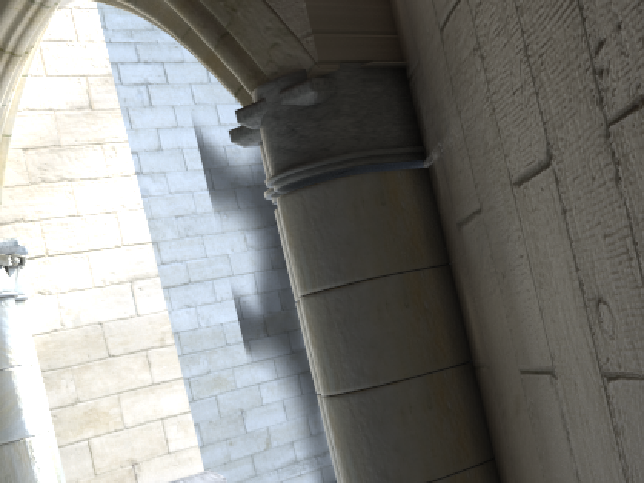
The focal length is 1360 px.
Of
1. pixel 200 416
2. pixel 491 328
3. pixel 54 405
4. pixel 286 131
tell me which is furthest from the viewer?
pixel 200 416

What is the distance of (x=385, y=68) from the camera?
10.3ft

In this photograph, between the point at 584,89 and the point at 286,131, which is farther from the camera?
the point at 286,131

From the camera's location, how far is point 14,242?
14.4ft

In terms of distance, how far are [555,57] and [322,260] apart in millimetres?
1175

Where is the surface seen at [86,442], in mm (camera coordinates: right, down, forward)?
(-860, 732, 4915)

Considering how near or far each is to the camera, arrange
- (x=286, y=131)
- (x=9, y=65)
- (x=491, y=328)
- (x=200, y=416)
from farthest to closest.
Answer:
(x=200, y=416) → (x=9, y=65) → (x=286, y=131) → (x=491, y=328)

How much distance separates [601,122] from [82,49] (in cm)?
384

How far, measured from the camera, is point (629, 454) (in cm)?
196

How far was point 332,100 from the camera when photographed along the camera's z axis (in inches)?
119

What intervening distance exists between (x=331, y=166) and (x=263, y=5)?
1.31ft

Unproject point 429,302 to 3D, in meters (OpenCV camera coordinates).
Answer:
(0.24, 0.14, 3.09)

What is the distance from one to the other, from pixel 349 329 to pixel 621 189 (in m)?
1.31

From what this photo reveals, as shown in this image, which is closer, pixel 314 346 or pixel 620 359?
pixel 620 359

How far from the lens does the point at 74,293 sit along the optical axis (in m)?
5.03

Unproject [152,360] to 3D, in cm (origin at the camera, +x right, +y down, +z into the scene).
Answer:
(-65, 46, 523)

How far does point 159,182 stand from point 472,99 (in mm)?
5717

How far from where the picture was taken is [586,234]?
194cm

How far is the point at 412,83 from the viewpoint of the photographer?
315cm

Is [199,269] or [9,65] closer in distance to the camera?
[9,65]

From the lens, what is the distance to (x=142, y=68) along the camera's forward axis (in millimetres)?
8211

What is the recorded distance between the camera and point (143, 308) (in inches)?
207

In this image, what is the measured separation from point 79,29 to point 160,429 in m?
1.58
